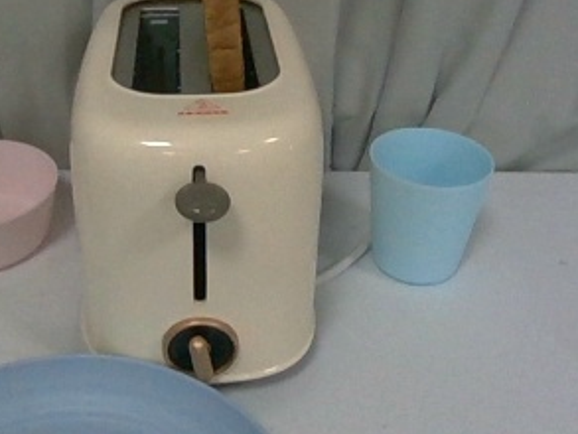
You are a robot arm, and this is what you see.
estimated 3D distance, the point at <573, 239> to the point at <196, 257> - 32.3 cm
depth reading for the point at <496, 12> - 54.8 cm
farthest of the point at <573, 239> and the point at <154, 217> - The point at <573, 239>
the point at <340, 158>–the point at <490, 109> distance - 11.7 cm
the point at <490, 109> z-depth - 61.0 cm
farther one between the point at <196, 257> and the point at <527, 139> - The point at <527, 139>
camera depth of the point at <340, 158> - 63.4 cm
